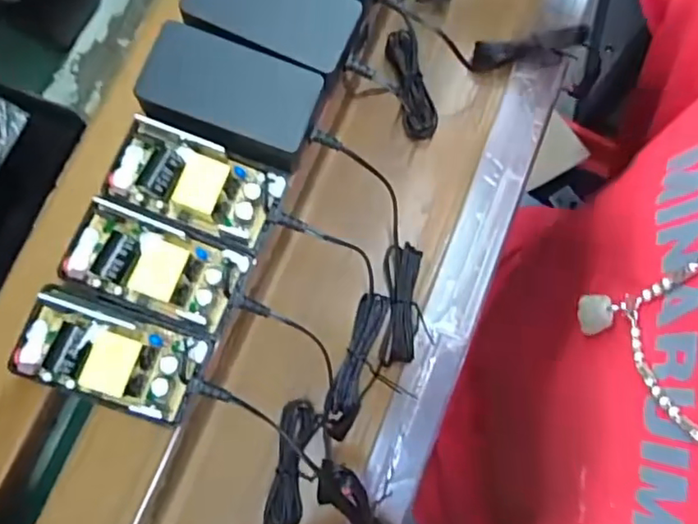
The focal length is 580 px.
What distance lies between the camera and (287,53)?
1.052ft

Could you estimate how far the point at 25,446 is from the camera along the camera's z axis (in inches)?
12.61

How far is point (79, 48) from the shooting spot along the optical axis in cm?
42.0

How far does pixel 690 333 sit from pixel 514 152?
0.18 metres

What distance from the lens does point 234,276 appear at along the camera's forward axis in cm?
32.4

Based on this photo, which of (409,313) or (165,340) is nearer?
(165,340)

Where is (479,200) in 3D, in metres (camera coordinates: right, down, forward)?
(0.085, -0.040, 0.381)

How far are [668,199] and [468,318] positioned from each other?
0.446ft

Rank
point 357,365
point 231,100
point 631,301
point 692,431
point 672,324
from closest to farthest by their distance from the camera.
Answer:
1. point 692,431
2. point 672,324
3. point 631,301
4. point 231,100
5. point 357,365

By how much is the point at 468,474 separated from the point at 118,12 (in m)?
0.45

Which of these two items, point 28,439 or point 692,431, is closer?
point 692,431

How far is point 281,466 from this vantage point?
0.34m

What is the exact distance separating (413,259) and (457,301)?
38 mm

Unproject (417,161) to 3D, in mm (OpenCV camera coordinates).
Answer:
(47, -70, 402)

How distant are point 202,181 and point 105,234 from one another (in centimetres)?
6.2

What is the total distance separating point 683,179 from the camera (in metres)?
0.27

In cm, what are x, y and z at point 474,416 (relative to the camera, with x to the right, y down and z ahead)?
(11.1, 13.8, 51.8)

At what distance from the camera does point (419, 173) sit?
0.40m

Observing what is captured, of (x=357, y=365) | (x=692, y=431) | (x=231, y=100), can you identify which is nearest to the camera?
(x=692, y=431)

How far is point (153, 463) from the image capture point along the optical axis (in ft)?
1.04

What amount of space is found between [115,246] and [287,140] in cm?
10.6

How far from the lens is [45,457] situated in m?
0.32
